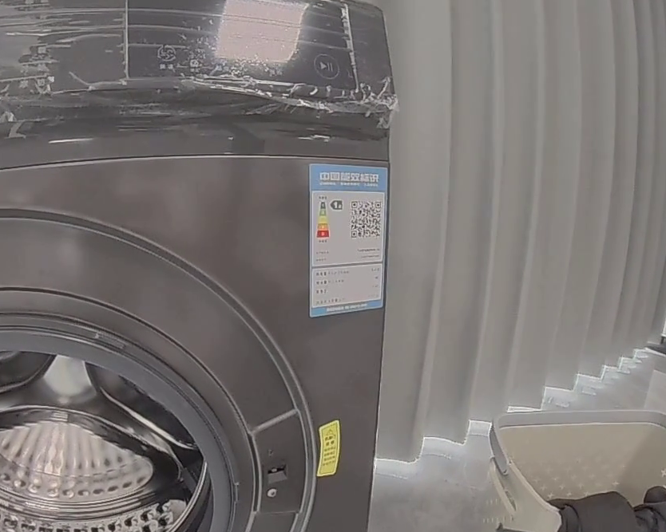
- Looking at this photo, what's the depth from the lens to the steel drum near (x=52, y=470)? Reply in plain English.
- 45.7 centimetres.
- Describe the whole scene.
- A dark front-loading machine fills the left side, with clear plastic film over its control panel and a blue and white energy label and a small yellow sticker on its front. Behind it hangs a long pale grey curtain with light showing under its hem. At the lower right is a light-coloured basket holding dark fabric.
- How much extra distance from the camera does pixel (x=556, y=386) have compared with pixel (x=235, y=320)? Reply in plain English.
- It's 113.9 centimetres deeper.
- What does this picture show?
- It shows the front of a dark front-loading washing machine beside a pale curtain, with a laundry basket on the floor to the right.
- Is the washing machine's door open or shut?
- The door is open.
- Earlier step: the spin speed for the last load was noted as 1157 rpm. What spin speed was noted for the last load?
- 1157 rpm
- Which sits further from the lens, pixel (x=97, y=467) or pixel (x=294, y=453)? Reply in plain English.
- Pixel (x=97, y=467) is further away.
